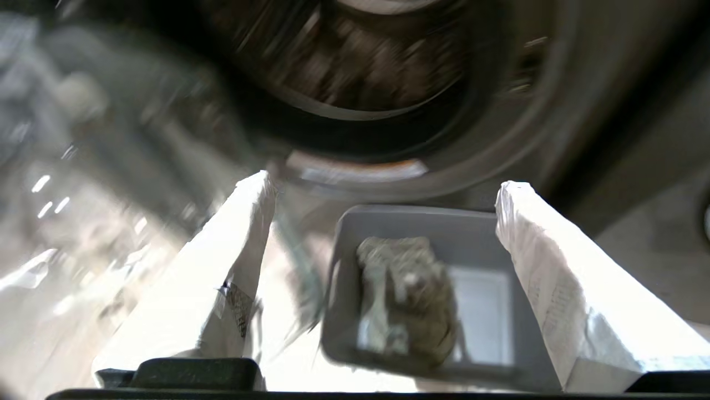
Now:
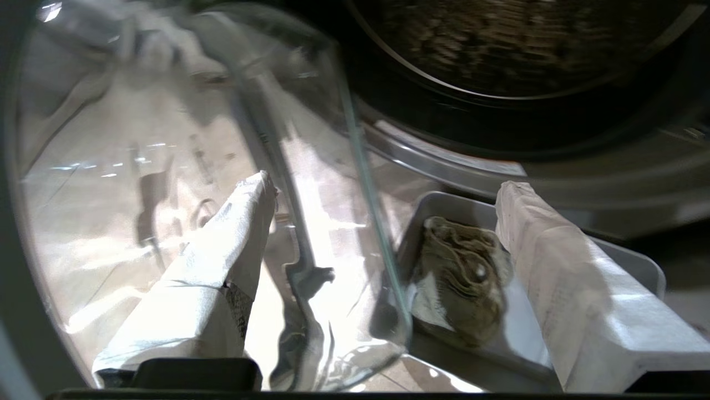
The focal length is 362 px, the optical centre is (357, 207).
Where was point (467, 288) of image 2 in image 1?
[414, 304]
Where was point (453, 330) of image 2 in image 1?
[411, 353]
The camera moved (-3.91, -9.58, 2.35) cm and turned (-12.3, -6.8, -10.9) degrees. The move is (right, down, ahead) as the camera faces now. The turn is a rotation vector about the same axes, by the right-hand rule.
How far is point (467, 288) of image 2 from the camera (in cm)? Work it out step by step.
In image 1: (414, 304)
Lens distortion: small
Corrected for the turn = (414, 304) rotated by (12.3, 6.8, 10.9) degrees = (444, 239)
Shift in y = 239 - 288 = -49 px
Pixels from centre = 239 - 207 = 32 px
Depth = (focal length × move down - pixels from centre × move ahead) / shift = (362 × (-9.58) - 32 × 2.35) / (-49) = (-3467.96 - 75.2) / (-49) = -3543.16 / (-49) = 72.3 cm
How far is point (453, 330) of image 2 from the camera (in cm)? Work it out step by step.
In image 1: (411, 353)
Lens distortion: small
Corrected for the turn = (411, 353) rotated by (12.3, 6.8, 10.9) degrees = (430, 282)
Shift in y = 282 - 330 = -48 px
Pixels from centre = 282 - 207 = 75 px
Depth = (focal length × move down - pixels from centre × move ahead) / shift = (362 × (-9.58) - 75 × 2.35) / (-48) = (-3467.96 - 176.25) / (-48) = -3644.21 / (-48) = 75.9 cm
